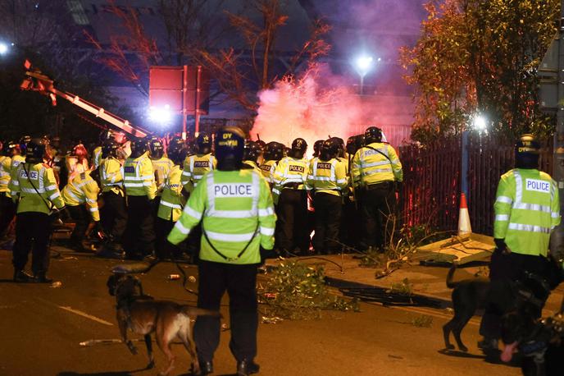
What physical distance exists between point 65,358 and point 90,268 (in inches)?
248

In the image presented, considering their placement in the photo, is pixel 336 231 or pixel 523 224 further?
pixel 336 231

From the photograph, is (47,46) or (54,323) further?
(47,46)

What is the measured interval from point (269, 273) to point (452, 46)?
632 centimetres

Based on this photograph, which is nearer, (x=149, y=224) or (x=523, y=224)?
(x=523, y=224)

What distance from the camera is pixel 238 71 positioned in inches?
1270

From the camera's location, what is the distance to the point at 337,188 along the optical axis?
14.8m

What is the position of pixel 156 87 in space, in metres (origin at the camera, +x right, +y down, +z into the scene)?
(-2.97, -2.38, 20.08)

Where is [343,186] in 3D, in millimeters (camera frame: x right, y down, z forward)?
(1088, -22, 14867)

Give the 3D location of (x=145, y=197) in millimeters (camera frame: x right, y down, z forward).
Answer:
(-2383, 165, 14766)

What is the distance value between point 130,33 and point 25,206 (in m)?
22.7

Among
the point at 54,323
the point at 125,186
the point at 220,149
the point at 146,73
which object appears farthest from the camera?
the point at 146,73

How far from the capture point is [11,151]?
17.4 meters

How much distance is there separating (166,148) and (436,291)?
10.2 metres

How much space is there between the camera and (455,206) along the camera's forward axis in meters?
14.7

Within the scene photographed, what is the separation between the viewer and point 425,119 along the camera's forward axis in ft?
61.2

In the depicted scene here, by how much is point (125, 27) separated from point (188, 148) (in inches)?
780

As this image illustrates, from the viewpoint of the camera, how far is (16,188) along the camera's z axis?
11.8m

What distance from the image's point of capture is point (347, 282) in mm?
12109

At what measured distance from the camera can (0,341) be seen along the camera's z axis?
8.05m

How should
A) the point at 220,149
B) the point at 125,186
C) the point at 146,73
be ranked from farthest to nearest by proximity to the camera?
the point at 146,73
the point at 125,186
the point at 220,149

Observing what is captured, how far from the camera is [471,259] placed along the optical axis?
12562 mm

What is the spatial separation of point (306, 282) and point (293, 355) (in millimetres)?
2663
